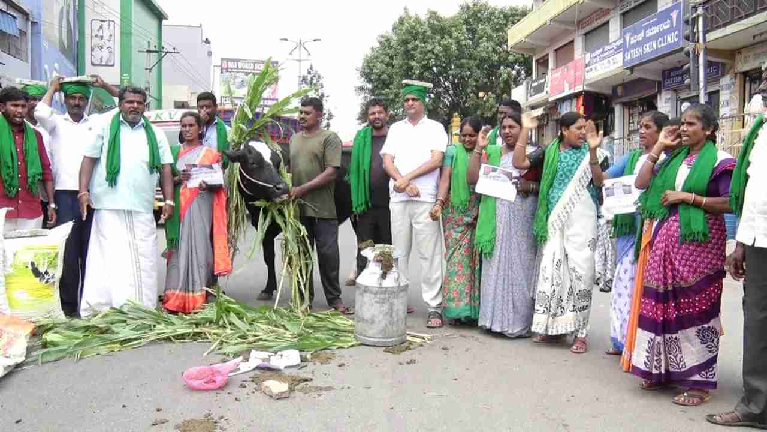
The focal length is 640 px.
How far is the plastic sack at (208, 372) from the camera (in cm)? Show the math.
Opposite edges: (182, 379), (238, 366)
Actual span ≈ 34.5 cm
Span in pixels = √((238 - 182)² + (379 - 366)²) = 57 px
Depth = focal length · actual span / span in pixels = 640 · 34.5 / 57 = 387.4 cm
